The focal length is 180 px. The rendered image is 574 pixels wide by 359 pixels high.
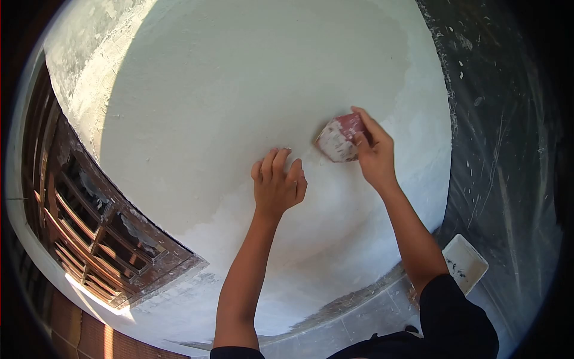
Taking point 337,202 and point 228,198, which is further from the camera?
point 337,202

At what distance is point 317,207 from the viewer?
0.433 metres

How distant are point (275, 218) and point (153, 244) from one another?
39.3cm

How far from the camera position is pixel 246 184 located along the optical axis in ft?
1.167

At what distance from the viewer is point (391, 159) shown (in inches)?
10.50

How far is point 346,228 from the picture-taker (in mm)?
503

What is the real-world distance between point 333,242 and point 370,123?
0.377 m

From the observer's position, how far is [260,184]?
1.095ft

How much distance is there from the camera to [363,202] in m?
0.469

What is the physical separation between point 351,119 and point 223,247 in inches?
16.28

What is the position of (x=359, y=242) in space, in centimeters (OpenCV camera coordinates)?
(24.4, 19.5, 56.1)

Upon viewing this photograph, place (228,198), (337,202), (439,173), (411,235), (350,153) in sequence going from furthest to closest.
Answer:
(439,173), (337,202), (228,198), (350,153), (411,235)

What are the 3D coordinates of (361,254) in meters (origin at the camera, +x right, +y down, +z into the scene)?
(0.283, 0.265, 0.616)

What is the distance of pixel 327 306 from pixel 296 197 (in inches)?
33.34

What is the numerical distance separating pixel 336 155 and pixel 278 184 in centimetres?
12.3

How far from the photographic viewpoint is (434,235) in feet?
2.661

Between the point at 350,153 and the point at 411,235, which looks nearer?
the point at 411,235

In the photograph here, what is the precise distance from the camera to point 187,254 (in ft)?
1.506

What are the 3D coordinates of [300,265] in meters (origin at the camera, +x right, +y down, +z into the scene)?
(0.043, 0.259, 0.542)

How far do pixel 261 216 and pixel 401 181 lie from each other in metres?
0.415

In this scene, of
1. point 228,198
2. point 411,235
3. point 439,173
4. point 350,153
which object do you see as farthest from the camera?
point 439,173

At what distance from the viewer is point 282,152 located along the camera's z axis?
11.83 inches
